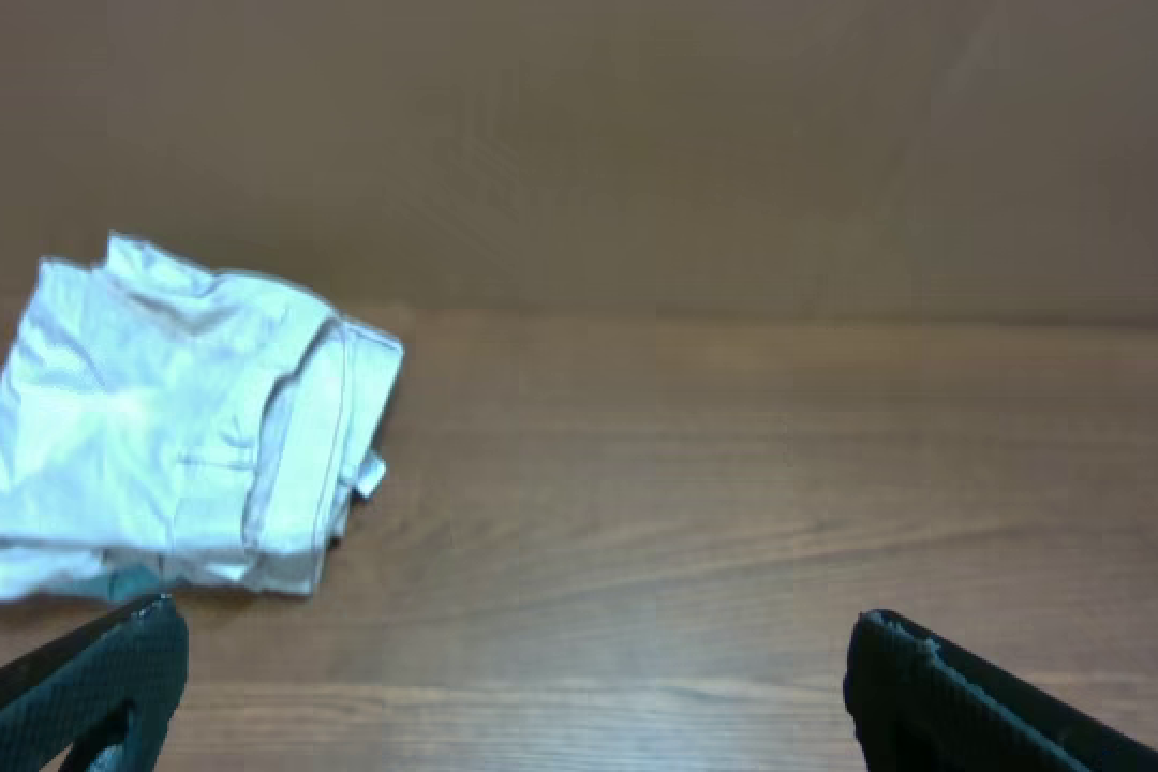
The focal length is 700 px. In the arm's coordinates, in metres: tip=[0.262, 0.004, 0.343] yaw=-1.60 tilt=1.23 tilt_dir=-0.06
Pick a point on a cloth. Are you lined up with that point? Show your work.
Cloth: pixel (168, 468)
Spot straight below the gripper: below the picture
Error right in the picture ≈ -0.201 m
Error up in the picture ≈ 0.227 m
Picture right, in the arm's axes = (cos(yaw), sin(yaw)) = (cos(-1.60), sin(-1.60)) = (-0.029, -1.000)
Picture up, in the arm's axes = (-sin(yaw), cos(yaw)) = (1.000, -0.029)
Move = error right × picture right + error up × picture up = -0.201 × (-0.029, -1.000) + 0.227 × (1.000, -0.029) = (0.233, 0.194) m
Target = tip + move = (0.262, 0.004) + (0.233, 0.194) = (0.495, 0.198) m
Length of the move = √(0.233² + 0.194²) = 0.303 m
Lined up (within 0.02 m)? 0.303 ≥ 0.02, so no
